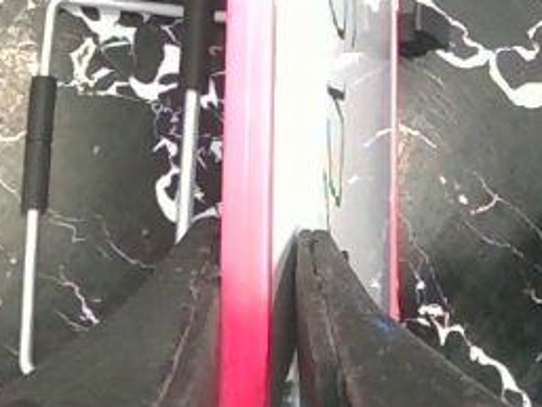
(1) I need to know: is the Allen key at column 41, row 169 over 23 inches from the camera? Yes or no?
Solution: No.
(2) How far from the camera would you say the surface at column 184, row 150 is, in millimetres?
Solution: About 377 millimetres.
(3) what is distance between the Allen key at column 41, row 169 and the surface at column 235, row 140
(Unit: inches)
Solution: About 10.3 inches.
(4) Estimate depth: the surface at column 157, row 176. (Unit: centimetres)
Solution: About 37.7 centimetres.
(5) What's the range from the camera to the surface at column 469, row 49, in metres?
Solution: About 0.425 metres.
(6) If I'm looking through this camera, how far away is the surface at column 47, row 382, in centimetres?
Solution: About 8.4 centimetres.
